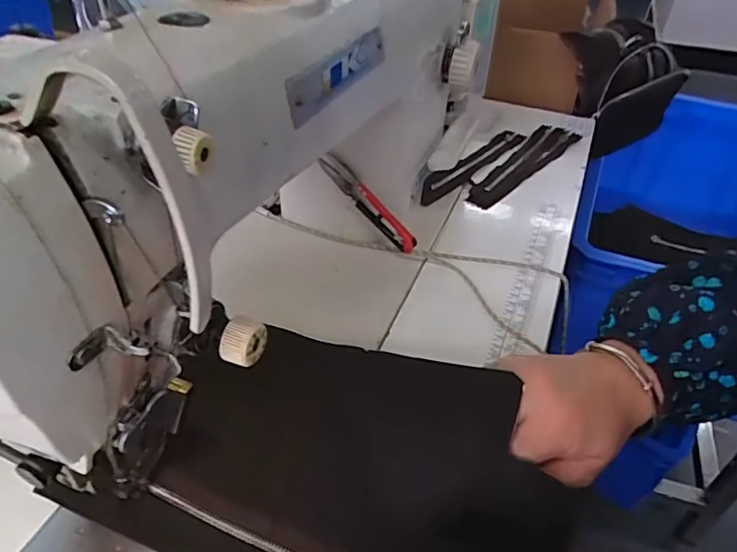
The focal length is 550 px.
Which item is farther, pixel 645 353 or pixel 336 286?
pixel 336 286

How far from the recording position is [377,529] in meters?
0.292

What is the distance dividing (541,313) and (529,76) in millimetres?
429

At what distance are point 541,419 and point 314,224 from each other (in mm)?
269

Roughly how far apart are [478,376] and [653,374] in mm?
109

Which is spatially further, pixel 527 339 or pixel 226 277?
pixel 226 277

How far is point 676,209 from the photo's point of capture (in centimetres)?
104.2

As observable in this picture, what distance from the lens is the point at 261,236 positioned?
0.494 m

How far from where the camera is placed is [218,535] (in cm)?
29.4

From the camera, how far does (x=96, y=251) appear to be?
0.599ft

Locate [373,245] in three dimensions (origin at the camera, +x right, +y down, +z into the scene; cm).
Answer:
(0.4, -2.7, 48.5)

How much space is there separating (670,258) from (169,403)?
2.330 ft

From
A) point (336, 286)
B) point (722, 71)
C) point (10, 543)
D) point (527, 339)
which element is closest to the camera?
point (10, 543)

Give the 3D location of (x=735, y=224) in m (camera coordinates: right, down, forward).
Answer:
(0.648, -0.090, 0.973)

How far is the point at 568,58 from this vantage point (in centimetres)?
67.9

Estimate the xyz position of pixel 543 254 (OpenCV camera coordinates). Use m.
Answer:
(0.155, -0.019, 0.488)

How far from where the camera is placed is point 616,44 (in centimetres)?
63.6

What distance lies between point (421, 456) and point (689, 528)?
96.2 cm

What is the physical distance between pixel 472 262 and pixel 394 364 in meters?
0.146

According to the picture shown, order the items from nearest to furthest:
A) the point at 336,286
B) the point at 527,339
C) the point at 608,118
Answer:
1. the point at 527,339
2. the point at 336,286
3. the point at 608,118

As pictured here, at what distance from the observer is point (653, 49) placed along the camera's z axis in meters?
0.661

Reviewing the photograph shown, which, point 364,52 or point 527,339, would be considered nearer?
point 364,52

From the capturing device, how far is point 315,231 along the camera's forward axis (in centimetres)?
49.2
